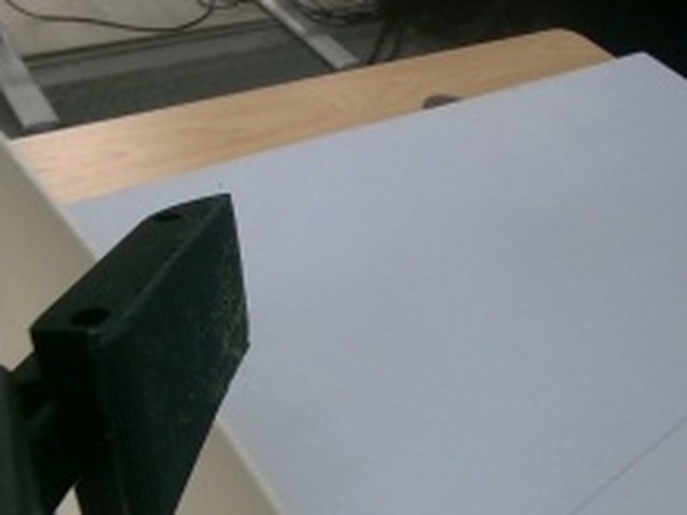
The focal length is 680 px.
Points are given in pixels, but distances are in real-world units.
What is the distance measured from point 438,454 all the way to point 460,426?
0.020 metres

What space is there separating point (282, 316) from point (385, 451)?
3.75 inches

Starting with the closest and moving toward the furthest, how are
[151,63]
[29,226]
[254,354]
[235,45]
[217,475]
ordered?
[217,475], [29,226], [254,354], [151,63], [235,45]

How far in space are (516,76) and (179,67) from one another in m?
1.408

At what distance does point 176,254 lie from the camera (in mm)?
91

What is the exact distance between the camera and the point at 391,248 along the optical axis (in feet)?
1.358

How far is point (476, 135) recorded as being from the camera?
1.699ft

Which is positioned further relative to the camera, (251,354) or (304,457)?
(251,354)

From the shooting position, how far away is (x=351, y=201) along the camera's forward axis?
443mm

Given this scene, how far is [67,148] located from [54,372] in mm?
443

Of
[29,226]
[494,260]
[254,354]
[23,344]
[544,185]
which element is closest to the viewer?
[29,226]

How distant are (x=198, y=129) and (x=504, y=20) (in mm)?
1318

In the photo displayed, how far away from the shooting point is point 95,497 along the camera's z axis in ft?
0.273

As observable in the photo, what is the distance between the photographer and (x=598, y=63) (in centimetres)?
69.6

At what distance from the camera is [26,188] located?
20.1 cm

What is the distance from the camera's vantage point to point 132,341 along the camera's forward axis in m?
0.077

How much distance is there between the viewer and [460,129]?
0.523 m

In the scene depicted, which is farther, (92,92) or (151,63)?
(151,63)

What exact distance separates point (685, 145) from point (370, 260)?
1.091 ft

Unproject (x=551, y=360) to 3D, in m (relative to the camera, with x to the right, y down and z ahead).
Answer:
(0.114, 0.057, 0.358)

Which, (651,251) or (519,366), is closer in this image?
(519,366)

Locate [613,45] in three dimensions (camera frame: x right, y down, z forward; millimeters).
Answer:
(630, -497, 1529)

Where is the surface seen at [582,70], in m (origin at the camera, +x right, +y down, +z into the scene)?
(0.228, -0.179, 0.629)
